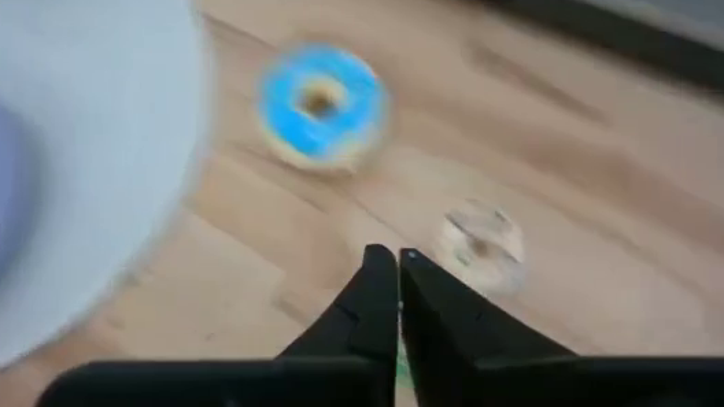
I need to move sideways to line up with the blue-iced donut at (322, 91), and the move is 1.2 in to the left.
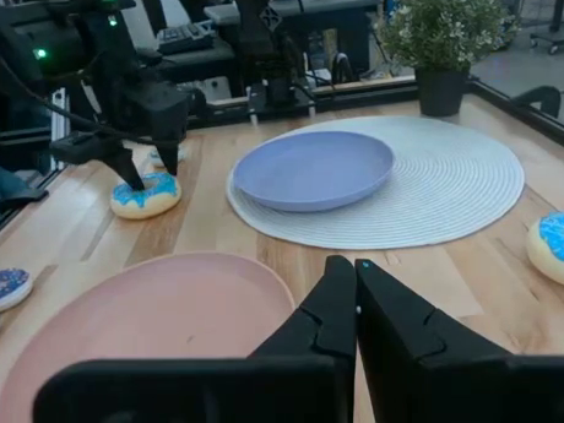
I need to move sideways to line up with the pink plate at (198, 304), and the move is 4.2 in to the left.
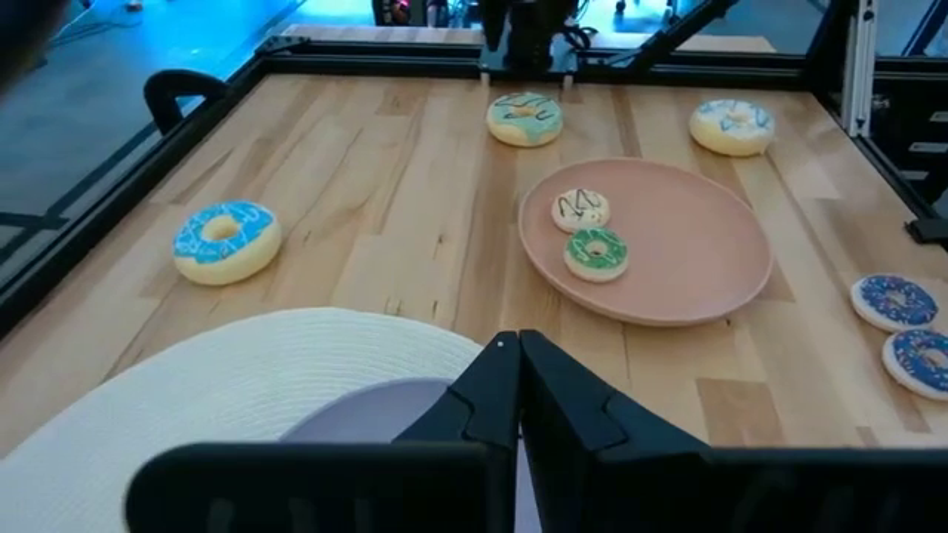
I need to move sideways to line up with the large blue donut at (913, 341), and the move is 10.9 in to the right.
